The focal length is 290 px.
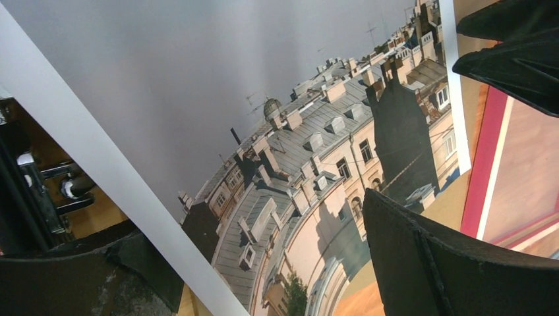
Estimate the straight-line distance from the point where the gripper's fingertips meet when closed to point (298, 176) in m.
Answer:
0.055

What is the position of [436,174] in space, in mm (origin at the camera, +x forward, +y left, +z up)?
(291, -155, -14)

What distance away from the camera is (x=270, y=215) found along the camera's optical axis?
198mm

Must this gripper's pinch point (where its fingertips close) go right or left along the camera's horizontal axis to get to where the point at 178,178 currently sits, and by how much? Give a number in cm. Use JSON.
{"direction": "left", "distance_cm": 5.9}

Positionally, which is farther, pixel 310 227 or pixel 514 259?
pixel 310 227

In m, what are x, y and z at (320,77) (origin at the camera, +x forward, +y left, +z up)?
(0.191, -0.024, 0.056)

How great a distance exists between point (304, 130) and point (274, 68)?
46 mm

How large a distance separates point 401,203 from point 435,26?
15.8 cm

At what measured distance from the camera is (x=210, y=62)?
15.6 cm

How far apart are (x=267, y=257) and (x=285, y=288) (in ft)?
0.125

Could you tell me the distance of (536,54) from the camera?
0.623 ft

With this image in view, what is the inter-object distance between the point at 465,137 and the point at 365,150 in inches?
5.70

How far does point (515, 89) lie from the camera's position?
8.37 inches

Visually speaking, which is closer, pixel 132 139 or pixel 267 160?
pixel 132 139

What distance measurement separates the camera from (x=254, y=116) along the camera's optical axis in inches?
6.90

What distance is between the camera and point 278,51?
173mm

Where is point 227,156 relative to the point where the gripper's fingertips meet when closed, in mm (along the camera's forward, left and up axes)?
(23, 33, 20)

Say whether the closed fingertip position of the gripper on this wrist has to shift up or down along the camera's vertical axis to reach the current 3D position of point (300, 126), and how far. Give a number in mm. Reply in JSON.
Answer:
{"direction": "up", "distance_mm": 41}

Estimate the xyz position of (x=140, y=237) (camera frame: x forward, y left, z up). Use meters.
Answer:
(0.083, 0.042, -0.023)

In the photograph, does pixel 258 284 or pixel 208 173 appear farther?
pixel 258 284

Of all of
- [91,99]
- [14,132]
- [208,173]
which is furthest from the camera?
[208,173]

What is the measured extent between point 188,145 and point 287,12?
0.324ft

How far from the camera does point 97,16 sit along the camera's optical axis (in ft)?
0.416

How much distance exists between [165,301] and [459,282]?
9.4cm

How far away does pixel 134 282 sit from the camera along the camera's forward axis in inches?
3.17

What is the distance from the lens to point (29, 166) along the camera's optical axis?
10.2cm

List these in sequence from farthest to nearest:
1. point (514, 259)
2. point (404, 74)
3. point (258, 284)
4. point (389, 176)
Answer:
1. point (389, 176)
2. point (404, 74)
3. point (258, 284)
4. point (514, 259)
